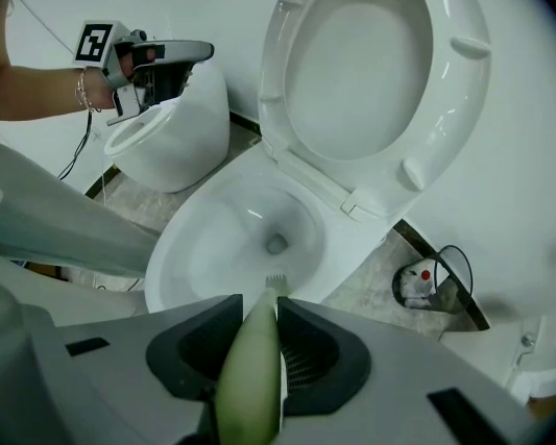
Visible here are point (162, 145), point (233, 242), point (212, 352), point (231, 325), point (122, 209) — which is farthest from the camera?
point (122, 209)

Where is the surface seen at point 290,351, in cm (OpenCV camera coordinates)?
(1.0, 8.6, 8.8)

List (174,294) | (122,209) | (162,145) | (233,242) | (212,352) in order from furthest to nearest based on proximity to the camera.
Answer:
(122,209), (162,145), (233,242), (174,294), (212,352)

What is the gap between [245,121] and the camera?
94.4 cm

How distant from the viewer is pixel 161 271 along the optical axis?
0.875ft

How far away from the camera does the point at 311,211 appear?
35.2cm

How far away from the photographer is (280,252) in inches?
20.50

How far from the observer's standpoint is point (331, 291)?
0.855 ft

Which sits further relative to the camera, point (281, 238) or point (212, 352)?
point (281, 238)

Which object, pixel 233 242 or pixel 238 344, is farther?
pixel 233 242

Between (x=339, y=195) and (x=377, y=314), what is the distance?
0.60 m

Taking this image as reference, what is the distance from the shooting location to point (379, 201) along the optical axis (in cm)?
25.0

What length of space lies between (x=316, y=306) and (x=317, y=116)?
1.024 feet

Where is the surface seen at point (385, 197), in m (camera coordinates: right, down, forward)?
(0.179, -0.041, 0.239)

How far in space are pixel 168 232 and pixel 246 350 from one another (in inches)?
12.39

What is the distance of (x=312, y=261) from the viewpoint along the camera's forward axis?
0.31m

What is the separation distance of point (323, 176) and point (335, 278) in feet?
0.64

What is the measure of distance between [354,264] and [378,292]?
0.49 m

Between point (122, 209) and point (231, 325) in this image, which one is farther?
point (122, 209)

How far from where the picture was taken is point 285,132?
12.37 inches

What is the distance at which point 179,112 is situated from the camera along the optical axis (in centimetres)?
46.9

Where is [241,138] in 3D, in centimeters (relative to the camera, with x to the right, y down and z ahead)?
(-23.7, -57.1, 96.4)

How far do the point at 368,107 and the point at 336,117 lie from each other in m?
0.06
